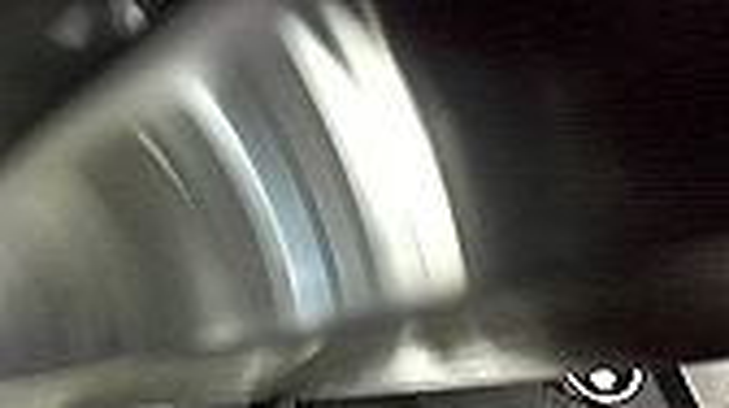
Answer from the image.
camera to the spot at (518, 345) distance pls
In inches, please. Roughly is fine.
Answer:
Roughly 6 inches.
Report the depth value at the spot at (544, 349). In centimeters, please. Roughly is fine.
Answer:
About 15 centimeters.
